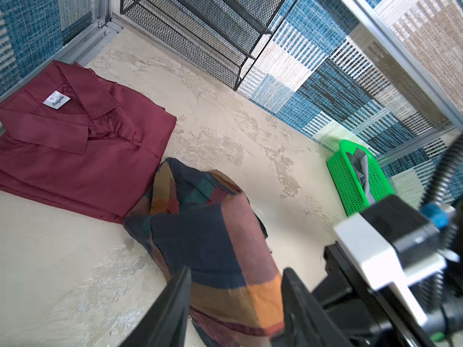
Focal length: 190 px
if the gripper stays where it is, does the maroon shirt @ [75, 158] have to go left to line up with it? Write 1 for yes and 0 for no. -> 0
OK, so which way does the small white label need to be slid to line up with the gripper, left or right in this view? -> right
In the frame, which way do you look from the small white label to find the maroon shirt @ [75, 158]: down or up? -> down
